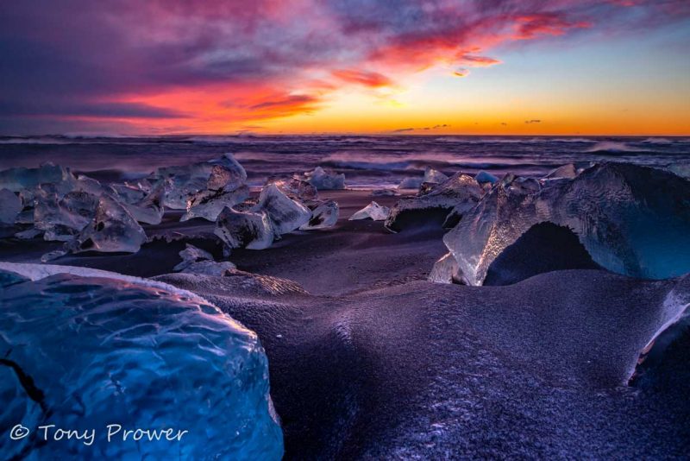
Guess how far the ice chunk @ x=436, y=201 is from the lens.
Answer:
approx. 4.33 metres
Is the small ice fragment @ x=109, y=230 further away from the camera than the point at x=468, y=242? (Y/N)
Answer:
Y
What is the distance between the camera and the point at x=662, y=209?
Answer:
approx. 2.35 metres
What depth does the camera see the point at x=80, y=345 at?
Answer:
approx. 1.44 metres
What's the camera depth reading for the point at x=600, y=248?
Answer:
approx. 2.42 metres
